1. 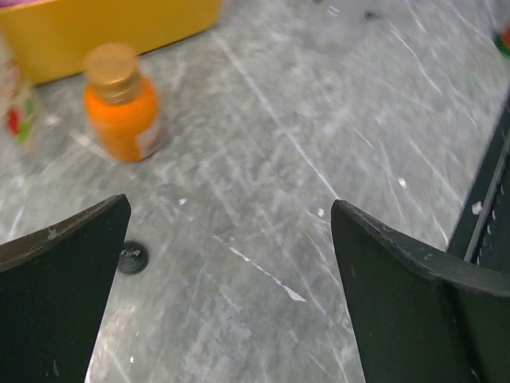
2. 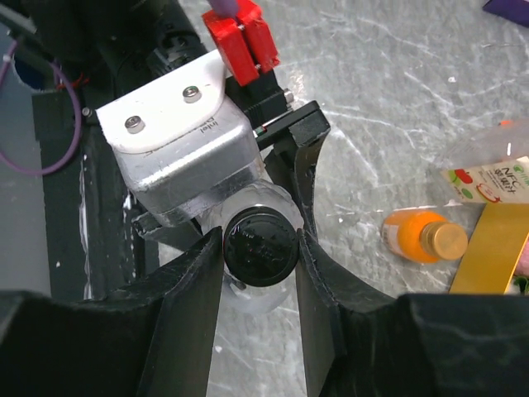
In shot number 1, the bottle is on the left.
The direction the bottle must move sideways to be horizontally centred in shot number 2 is left.
